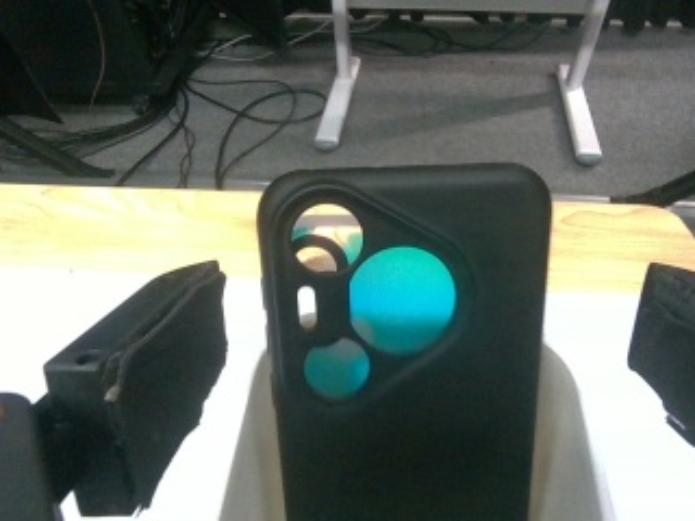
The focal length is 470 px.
What distance is the black phone case at 409,359 from the camera at? Answer in millimetres. Roughly is fine.
123
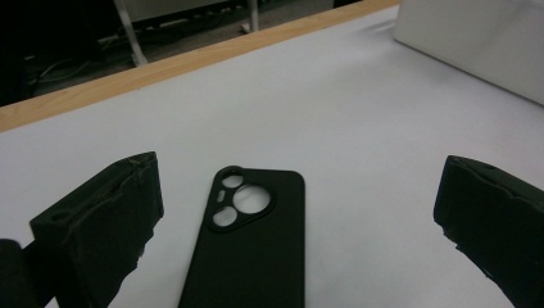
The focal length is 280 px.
What distance is the black phone case at 250,244 from the camera at? Answer in millimetres. Roughly is fine.
195
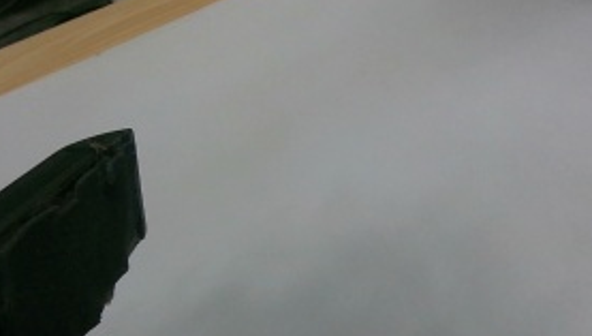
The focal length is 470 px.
What distance is pixel 161,328 from the camera at? Answer in millimetres. Roughly is fine.
217
